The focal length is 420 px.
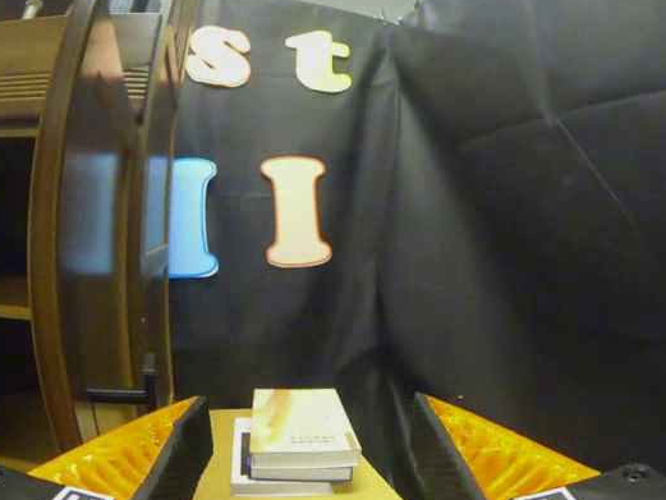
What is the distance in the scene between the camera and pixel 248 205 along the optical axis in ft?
3.372

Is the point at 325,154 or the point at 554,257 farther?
the point at 325,154

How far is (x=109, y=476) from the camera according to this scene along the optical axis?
0.080 m

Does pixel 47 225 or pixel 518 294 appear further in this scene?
pixel 518 294

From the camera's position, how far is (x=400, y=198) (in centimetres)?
112.3

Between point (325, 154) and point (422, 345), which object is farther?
point (325, 154)

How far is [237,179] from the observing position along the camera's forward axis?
101.5 cm

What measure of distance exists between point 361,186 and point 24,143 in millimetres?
928

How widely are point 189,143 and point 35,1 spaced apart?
569 millimetres

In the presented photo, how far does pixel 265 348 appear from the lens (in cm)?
107.2

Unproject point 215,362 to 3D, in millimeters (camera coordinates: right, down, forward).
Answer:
(-299, 332, 990)

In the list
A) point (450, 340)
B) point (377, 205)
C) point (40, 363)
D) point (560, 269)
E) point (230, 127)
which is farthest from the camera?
point (377, 205)

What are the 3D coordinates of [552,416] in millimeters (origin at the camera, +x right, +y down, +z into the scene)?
(394, 340, 603)

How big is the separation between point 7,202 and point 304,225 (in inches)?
29.22

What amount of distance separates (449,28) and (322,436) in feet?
3.631

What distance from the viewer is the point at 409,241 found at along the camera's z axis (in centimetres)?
107.0

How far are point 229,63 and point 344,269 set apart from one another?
759 mm

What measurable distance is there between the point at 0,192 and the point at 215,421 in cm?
76.0

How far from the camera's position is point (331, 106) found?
1146 mm

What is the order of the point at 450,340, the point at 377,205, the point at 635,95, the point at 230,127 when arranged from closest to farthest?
the point at 635,95
the point at 450,340
the point at 230,127
the point at 377,205

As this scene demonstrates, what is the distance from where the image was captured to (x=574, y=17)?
0.530 meters

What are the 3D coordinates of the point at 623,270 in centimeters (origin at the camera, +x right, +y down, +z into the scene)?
(43.7, 4.1, 50.6)

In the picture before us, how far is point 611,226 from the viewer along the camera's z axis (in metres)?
0.526
